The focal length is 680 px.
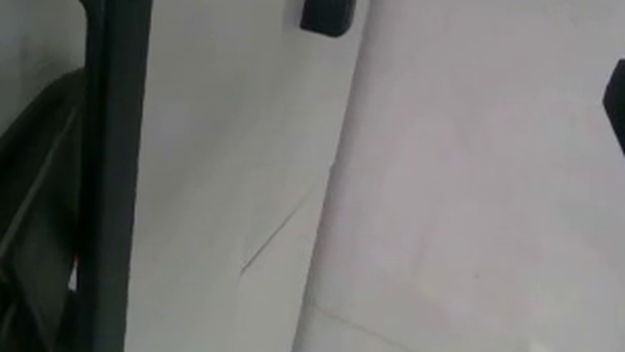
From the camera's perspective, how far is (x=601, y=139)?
0.434 m

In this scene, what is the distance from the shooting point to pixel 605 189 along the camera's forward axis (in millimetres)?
444

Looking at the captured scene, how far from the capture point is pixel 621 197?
0.441m

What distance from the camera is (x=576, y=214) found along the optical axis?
45.7cm
